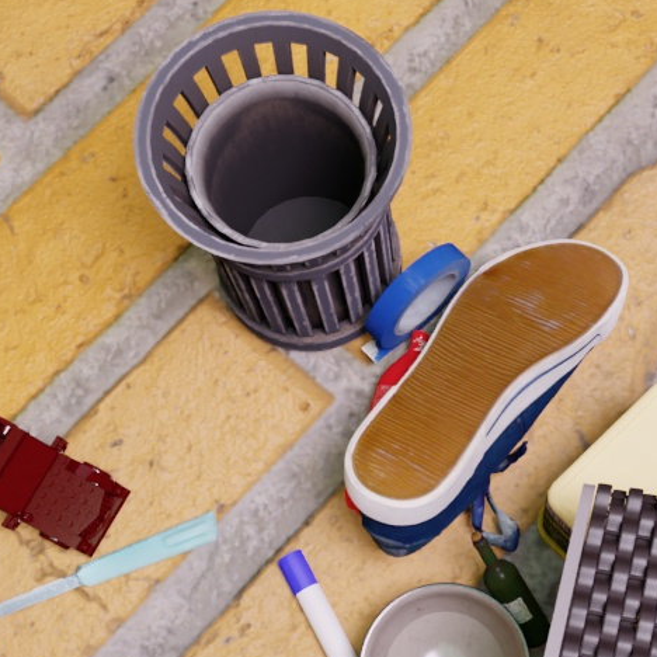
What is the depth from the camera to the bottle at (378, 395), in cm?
94.0
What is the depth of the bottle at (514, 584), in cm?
89.2
